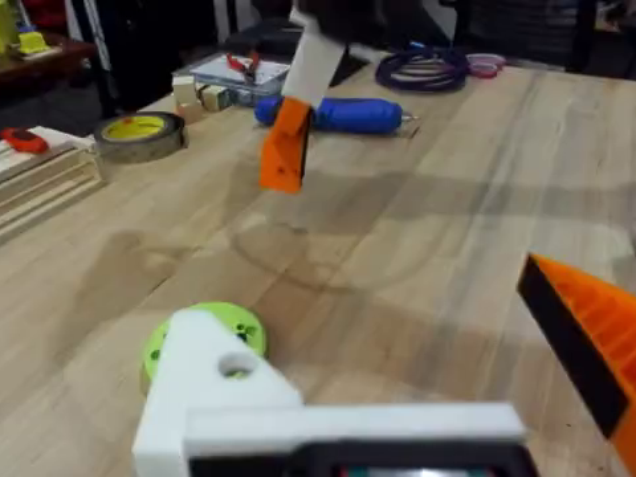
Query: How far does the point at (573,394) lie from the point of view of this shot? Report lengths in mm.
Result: Maybe 337 mm.
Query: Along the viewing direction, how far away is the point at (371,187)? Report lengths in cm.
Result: 55.7 cm or so.
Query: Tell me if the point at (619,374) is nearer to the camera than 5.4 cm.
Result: no
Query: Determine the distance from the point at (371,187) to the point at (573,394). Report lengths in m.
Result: Best guess: 0.298 m.
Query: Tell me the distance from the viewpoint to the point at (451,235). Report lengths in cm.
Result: Roughly 48.3 cm from the viewpoint.
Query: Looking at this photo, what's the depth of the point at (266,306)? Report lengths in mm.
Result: Looks like 407 mm.
